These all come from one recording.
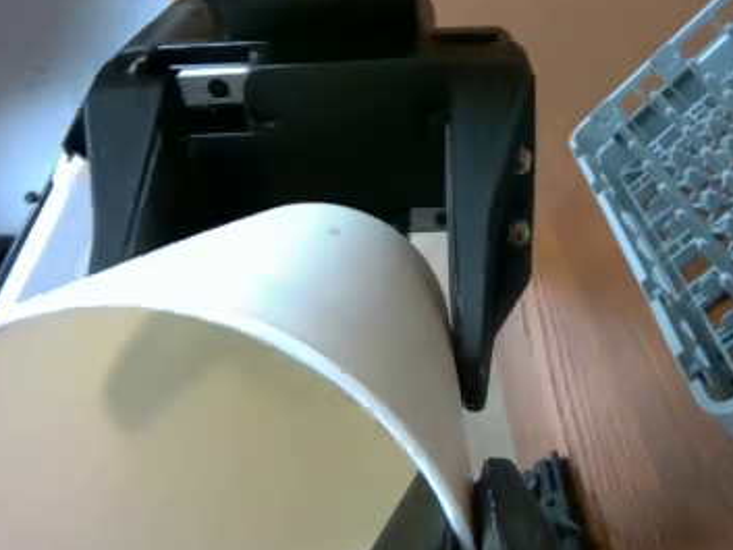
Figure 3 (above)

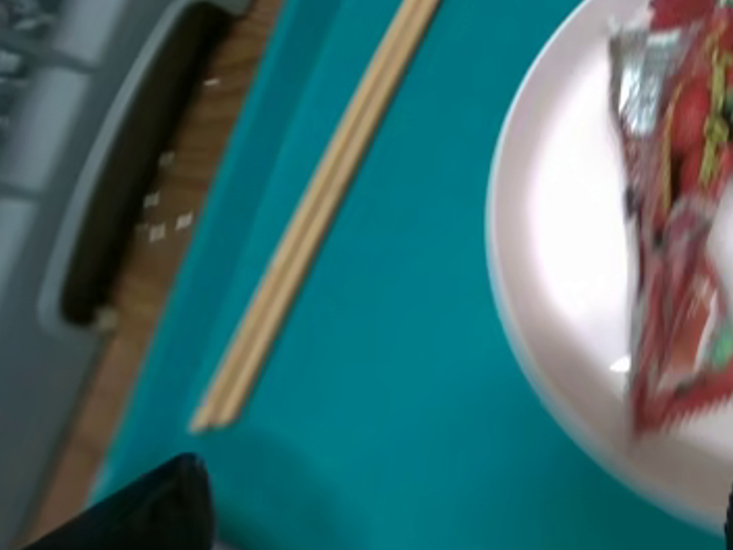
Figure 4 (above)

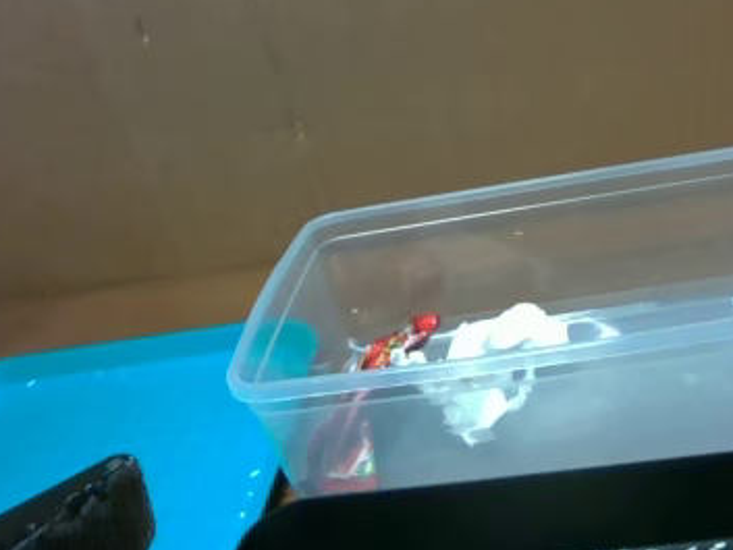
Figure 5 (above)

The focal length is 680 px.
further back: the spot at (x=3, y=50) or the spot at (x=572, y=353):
the spot at (x=3, y=50)
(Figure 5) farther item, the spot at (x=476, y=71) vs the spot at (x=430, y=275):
the spot at (x=476, y=71)
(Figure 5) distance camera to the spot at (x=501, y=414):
29 cm
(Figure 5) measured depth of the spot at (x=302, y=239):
41 cm
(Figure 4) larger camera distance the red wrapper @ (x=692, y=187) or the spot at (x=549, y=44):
the spot at (x=549, y=44)
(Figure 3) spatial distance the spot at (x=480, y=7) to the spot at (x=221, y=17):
71 cm
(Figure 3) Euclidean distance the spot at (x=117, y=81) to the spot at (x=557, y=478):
58 cm
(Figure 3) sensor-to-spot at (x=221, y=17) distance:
17 cm
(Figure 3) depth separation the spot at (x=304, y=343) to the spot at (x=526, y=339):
76 cm
